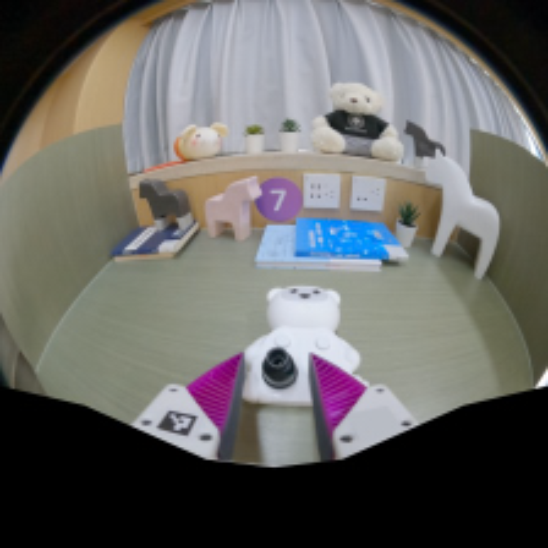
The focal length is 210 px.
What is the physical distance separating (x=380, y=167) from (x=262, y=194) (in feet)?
0.983

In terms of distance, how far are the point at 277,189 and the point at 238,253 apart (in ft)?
0.603

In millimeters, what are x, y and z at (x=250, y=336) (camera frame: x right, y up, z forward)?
(-31, -83, 273)

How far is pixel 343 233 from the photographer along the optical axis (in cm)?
44.8

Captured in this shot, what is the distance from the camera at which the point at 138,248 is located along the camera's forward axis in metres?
0.447

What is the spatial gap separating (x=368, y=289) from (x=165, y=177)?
57.1cm

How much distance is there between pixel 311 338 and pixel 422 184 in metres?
0.501

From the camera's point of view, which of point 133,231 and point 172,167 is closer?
point 172,167

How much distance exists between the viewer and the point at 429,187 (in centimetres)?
41.8

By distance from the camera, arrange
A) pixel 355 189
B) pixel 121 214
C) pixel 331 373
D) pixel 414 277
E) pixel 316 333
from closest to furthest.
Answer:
pixel 331 373 → pixel 316 333 → pixel 414 277 → pixel 355 189 → pixel 121 214

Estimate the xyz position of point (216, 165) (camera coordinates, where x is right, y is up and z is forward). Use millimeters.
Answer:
(-144, 269, 470)

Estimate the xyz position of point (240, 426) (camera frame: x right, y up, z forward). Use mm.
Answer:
(-34, -155, 173)

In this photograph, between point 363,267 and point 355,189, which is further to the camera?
point 355,189

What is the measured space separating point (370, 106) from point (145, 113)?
100.0 centimetres

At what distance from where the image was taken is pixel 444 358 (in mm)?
205

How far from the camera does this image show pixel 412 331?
0.255m

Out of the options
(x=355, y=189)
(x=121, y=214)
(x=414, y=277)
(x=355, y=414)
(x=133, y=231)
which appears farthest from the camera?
(x=133, y=231)

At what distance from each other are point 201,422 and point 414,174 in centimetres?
60.3

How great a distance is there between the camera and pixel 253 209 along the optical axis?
527mm

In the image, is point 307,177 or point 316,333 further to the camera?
point 307,177

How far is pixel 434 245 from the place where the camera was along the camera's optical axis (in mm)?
421

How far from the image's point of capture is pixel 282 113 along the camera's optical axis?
2.429ft

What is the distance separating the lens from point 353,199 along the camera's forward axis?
1.554 ft
